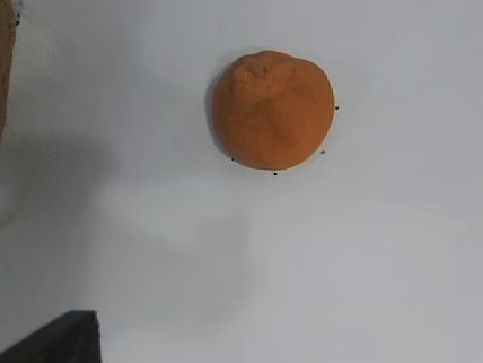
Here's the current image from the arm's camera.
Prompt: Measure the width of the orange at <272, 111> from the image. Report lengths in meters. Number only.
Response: 0.089

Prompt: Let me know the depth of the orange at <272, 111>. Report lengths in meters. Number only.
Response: 0.379

